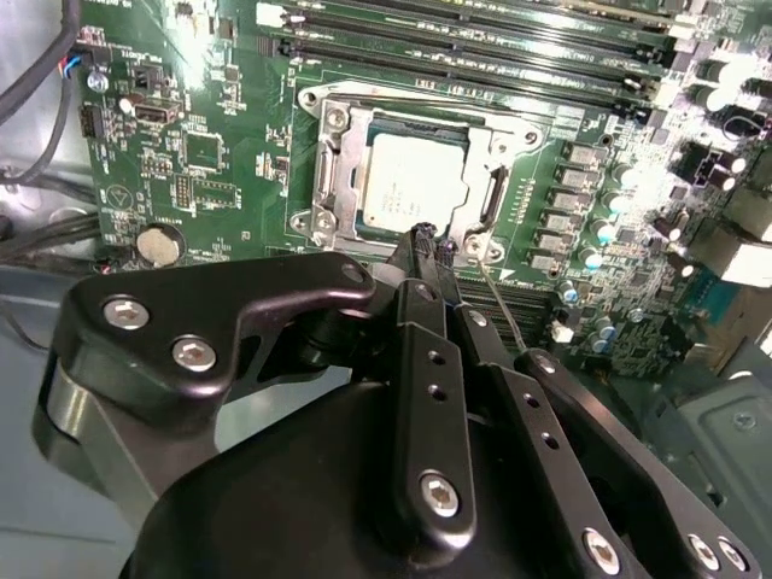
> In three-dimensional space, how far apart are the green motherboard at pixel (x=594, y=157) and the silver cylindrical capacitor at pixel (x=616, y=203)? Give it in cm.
2.3cm
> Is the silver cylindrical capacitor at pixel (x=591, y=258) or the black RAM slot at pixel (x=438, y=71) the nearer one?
The black RAM slot
